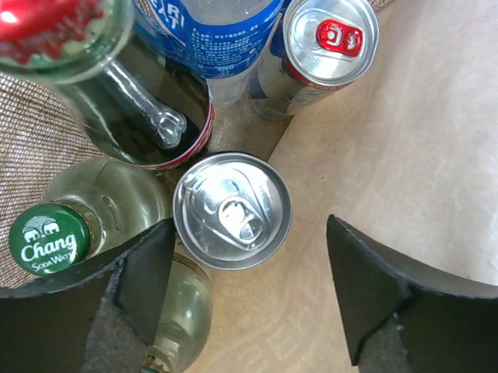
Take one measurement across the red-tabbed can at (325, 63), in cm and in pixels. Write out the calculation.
Actual span ~ 4.9 cm
Endpoints: (273, 37), (356, 79)
Span in pixels = sqrt((356 - 273)**2 + (79 - 37)**2) = 93 px
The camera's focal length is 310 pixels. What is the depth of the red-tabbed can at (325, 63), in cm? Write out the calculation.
Depth = focal length * actual span / span in pixels = 310 * 4.9 / 93 = 16.3 cm
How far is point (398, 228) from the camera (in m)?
0.134
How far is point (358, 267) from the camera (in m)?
0.103
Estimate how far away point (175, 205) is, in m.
0.131
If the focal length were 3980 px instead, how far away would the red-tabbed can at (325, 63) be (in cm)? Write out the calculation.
Depth = focal length * actual span / span in pixels = 3980 * 4.9 / 93 = 209.7 cm
